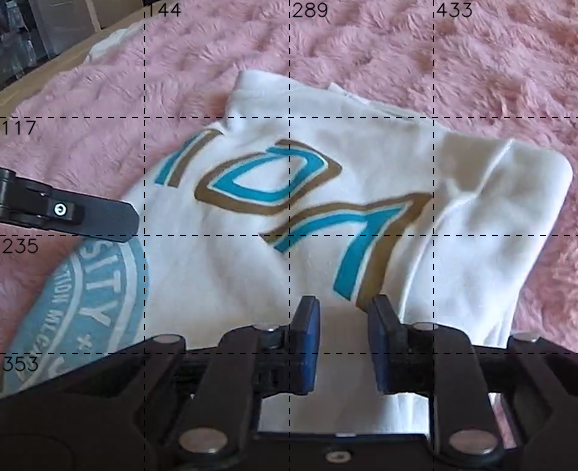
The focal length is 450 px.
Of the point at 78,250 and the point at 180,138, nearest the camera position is the point at 78,250.
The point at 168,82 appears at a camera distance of 17.3 in.
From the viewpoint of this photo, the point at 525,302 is 7.6 in away.
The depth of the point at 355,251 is 7.7 in.
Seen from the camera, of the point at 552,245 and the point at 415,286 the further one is the point at 552,245.
